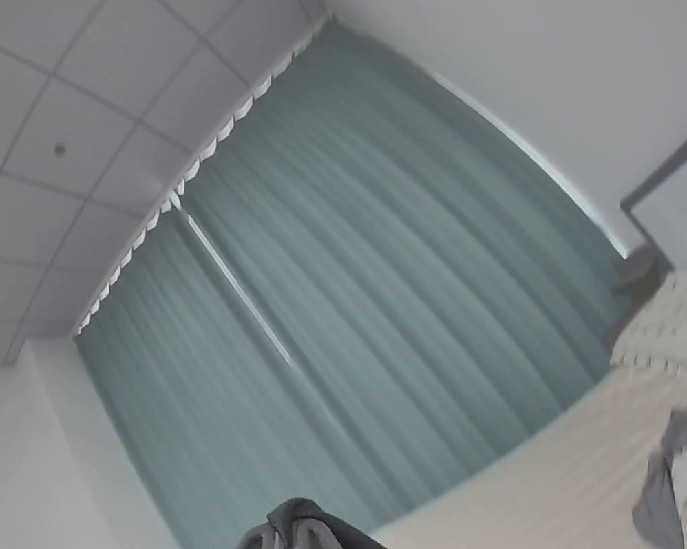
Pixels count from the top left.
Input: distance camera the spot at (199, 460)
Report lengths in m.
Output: About 2.04 m
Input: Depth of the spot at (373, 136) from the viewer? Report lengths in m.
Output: About 2.06 m
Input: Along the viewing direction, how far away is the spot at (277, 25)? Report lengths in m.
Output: About 2.08 m
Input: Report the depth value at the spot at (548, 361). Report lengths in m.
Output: About 1.61 m
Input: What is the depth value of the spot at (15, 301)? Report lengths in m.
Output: About 1.93 m
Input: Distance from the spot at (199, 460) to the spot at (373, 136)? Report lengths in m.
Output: About 2.32 m
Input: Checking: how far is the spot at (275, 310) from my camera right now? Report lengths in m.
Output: About 2.06 m
